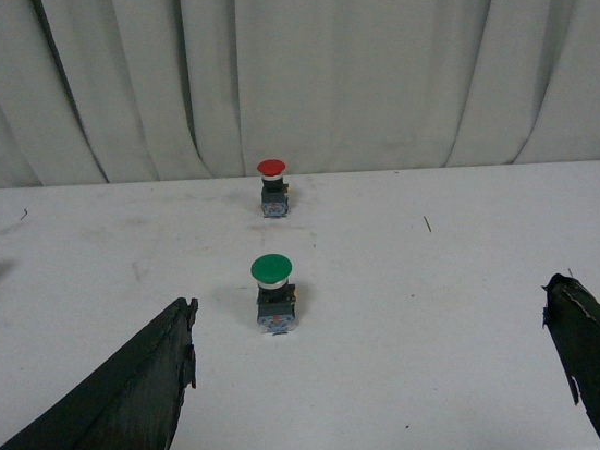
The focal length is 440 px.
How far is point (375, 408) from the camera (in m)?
0.36
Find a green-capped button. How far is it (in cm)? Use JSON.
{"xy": [271, 268], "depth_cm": 40.4}
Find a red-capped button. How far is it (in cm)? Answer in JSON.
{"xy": [271, 167], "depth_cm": 58.7}
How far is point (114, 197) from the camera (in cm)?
67.4
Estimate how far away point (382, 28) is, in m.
0.58
